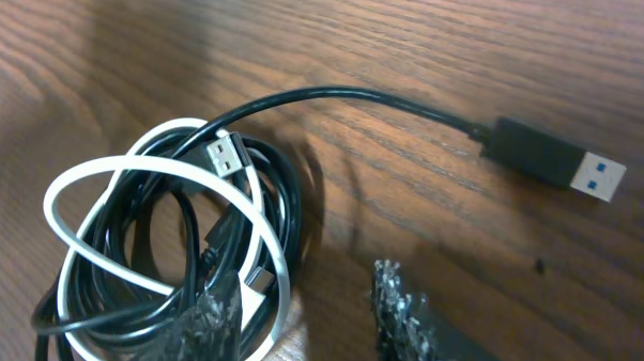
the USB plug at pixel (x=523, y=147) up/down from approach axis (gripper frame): up: 3.1cm
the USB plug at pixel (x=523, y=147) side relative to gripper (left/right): right
